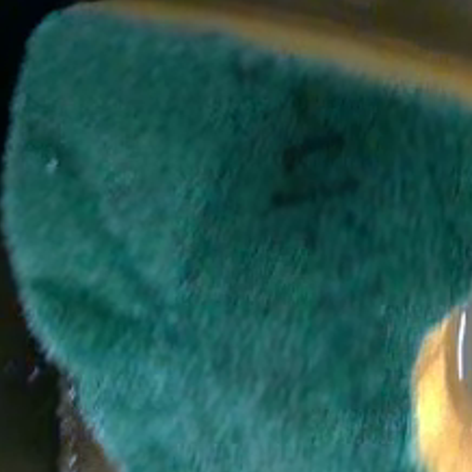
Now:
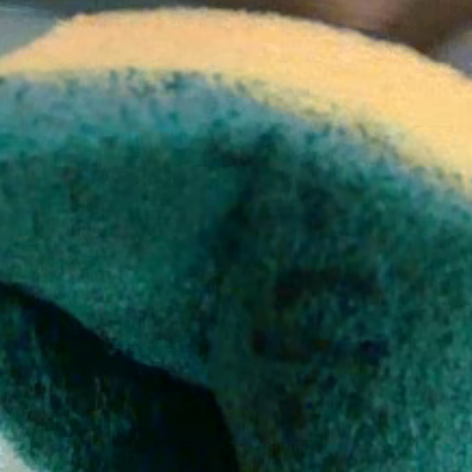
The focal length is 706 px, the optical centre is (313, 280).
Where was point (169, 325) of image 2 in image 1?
moved
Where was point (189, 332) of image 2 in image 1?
moved
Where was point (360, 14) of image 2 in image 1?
out of view
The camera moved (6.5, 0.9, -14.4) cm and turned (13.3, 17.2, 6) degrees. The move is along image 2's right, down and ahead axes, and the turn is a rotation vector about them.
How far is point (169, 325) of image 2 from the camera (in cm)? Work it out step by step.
In image 1: it moved, so can't triangulate
Depth by eye ≈ 6.7 cm
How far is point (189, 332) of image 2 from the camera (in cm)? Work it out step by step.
In image 1: it moved, so can't triangulate
Depth by eye ≈ 6.7 cm
